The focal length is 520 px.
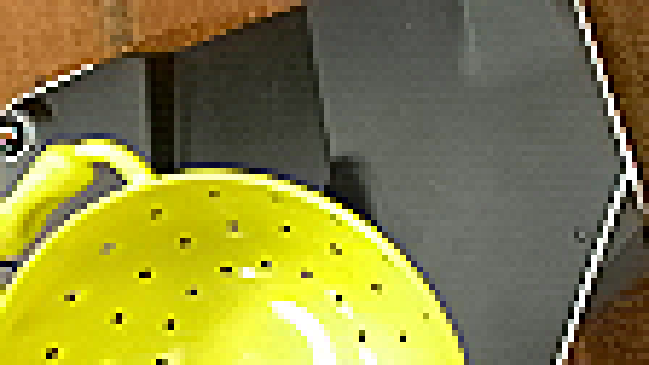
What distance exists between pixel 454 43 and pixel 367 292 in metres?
0.34

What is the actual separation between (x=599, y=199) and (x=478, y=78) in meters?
0.14

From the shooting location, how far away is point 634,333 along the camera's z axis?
0.58 m

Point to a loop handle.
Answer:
(43, 205)

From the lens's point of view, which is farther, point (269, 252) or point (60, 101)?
point (60, 101)

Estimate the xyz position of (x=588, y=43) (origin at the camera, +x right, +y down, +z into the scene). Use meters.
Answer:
(0.204, -0.108, 0.387)

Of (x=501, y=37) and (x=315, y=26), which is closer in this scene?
(x=501, y=37)

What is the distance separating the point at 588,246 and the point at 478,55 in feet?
0.58

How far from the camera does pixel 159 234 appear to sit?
147 millimetres

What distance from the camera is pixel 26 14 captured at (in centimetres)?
101.3

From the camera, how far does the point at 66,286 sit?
0.15 meters

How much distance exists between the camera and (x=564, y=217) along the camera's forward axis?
1.213 feet

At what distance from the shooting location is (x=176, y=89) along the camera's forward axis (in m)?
0.60

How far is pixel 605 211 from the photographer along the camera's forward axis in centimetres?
35.3

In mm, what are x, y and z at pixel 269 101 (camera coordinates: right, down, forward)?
(-54, -82, 538)

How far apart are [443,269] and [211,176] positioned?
0.30m

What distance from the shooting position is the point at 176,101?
1.949 ft
